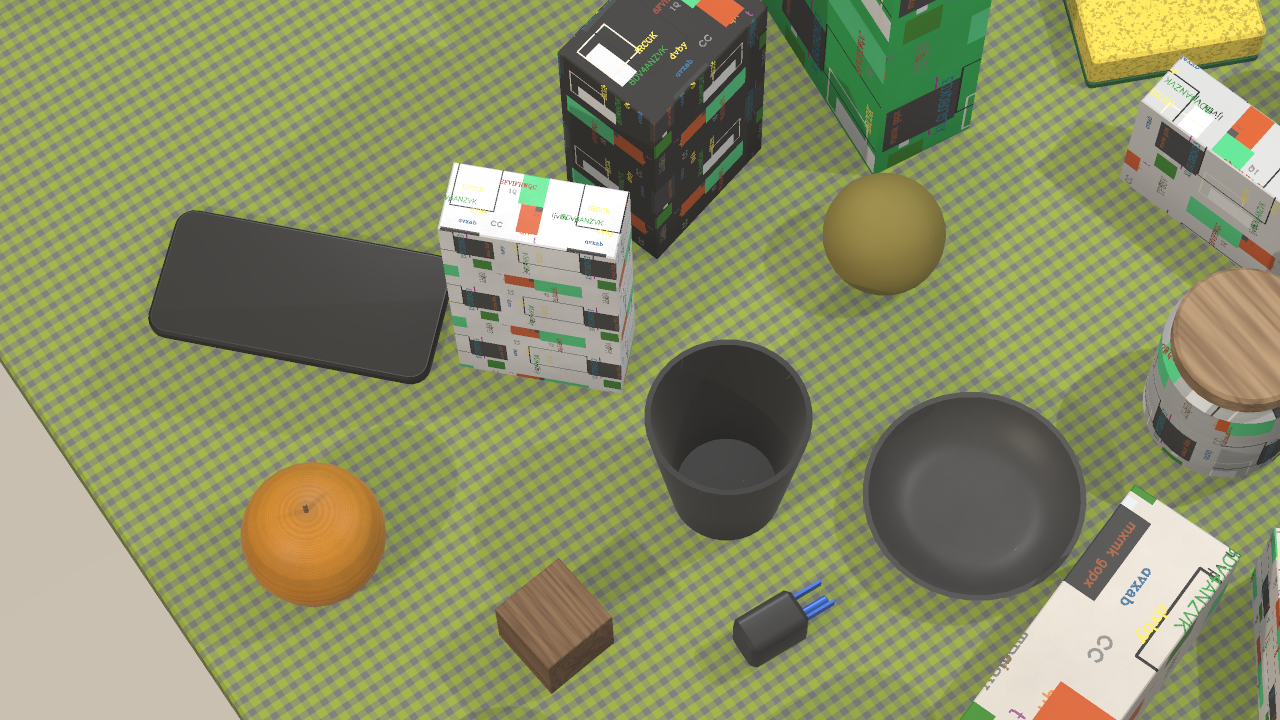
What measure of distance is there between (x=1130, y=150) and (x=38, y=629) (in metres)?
1.028

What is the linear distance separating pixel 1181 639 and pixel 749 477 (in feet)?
0.840

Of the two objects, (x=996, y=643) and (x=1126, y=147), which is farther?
(x=1126, y=147)

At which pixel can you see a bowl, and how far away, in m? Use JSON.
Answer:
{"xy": [974, 496], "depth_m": 1.701}

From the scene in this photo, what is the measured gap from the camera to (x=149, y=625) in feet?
7.887

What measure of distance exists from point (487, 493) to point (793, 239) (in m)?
0.224

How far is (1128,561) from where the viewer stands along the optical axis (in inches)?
62.67

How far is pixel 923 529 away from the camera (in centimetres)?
169.4

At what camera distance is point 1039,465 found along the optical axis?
170.2 cm

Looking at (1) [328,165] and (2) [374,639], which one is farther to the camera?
(1) [328,165]

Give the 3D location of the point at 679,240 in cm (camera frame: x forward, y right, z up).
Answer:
(176.7, 2.2, 6.6)

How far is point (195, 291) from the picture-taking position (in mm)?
1750

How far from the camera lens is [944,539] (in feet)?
5.549

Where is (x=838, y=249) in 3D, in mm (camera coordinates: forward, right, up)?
(1711, 106, 59)

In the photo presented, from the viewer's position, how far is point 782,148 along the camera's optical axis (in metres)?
1.789

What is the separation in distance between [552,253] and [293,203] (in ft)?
0.826

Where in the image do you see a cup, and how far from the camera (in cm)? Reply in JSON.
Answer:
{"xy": [727, 434], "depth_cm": 171.1}

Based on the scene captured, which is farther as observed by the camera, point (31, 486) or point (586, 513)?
point (31, 486)

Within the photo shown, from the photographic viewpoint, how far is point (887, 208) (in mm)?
1699
